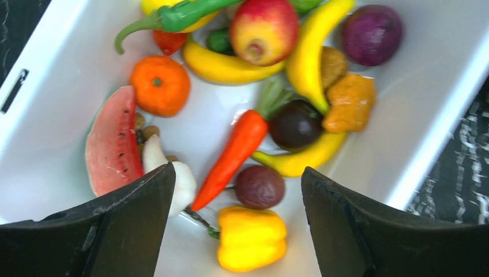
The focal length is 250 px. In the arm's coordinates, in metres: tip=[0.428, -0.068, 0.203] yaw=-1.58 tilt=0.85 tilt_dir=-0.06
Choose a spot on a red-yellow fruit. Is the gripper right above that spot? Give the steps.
Red-yellow fruit: pixel (263, 29)
Where the gripper would land: (232, 153)
Error right in the image ≈ 0.029 m
Error up in the image ≈ 0.125 m
Image right, in the arm's axes = (cos(yaw), sin(yaw)) = (cos(-1.58), sin(-1.58)) = (-0.009, -1.000)
Image up, in the arm's axes = (-sin(yaw), cos(yaw)) = (1.000, -0.009)
Move = error right · image right + error up · image up = 0.029 · (-0.009, -1.000) + 0.125 · (1.000, -0.009) = (0.125, -0.030) m
New position = tip + move = (0.428, -0.068) + (0.125, -0.030) = (0.553, -0.098) m
Length of the move = √(0.125² + (-0.030)²) = 0.129 m
Lined up (within 0.02 m)? 0.129 ≥ 0.02, so no
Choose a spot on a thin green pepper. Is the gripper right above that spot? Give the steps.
Thin green pepper: pixel (170, 18)
Where the gripper would land: (232, 153)
Error right in the image ≈ -0.056 m
Error up in the image ≈ 0.125 m
Image right, in the arm's axes = (cos(yaw), sin(yaw)) = (cos(-1.58), sin(-1.58)) = (-0.009, -1.000)
Image up, in the arm's axes = (-sin(yaw), cos(yaw)) = (1.000, -0.009)
Move = error right · image right + error up · image up = -0.056 · (-0.009, -1.000) + 0.125 · (1.000, -0.009) = (0.126, 0.055) m
New position = tip + move = (0.428, -0.068) + (0.126, 0.055) = (0.554, -0.013) m
Length of the move = √(0.126² + 0.055²) = 0.137 m
Lined up (within 0.02 m)? 0.137 ≥ 0.02, so no
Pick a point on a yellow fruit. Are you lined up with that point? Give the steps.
Yellow fruit: pixel (221, 68)
Where the gripper would land: (232, 153)
Error right in the image ≈ -0.013 m
Error up in the image ≈ 0.103 m
Image right, in the arm's axes = (cos(yaw), sin(yaw)) = (cos(-1.58), sin(-1.58)) = (-0.009, -1.000)
Image up, in the arm's axes = (-sin(yaw), cos(yaw)) = (1.000, -0.009)
Move = error right · image right + error up · image up = -0.013 · (-0.009, -1.000) + 0.103 · (1.000, -0.009) = (0.103, 0.012) m
New position = tip + move = (0.428, -0.068) + (0.103, 0.012) = (0.531, -0.056) m
Length of the move = √(0.103² + 0.012²) = 0.104 m
Lined up (within 0.02 m)? 0.104 ≥ 0.02, so no
